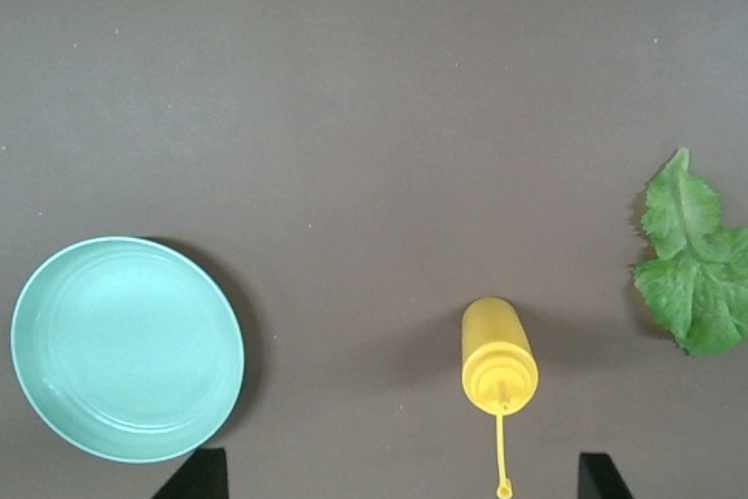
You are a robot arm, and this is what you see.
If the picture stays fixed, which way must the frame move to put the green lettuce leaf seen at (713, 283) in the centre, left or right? right
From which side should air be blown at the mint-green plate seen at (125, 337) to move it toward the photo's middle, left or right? left
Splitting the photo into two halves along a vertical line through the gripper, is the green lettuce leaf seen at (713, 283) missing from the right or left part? left
